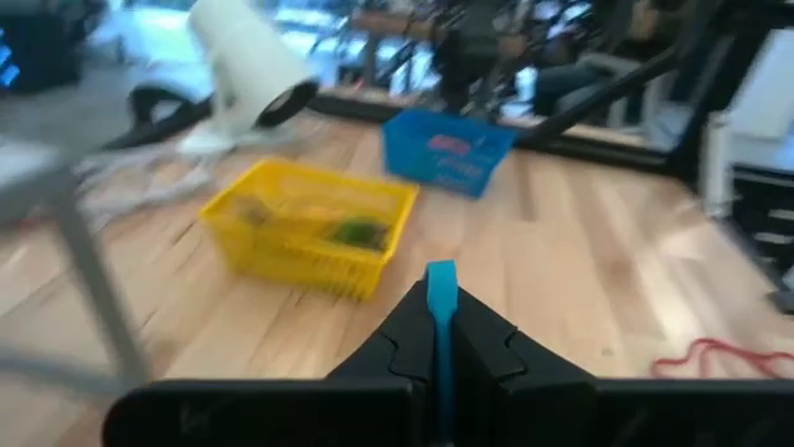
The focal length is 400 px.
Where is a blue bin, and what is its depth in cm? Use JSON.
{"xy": [444, 149], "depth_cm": 46.5}
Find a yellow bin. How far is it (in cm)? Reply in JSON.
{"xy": [274, 247], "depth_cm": 29.9}
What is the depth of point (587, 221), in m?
0.474
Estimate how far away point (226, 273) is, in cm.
33.4
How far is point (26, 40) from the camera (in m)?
2.733
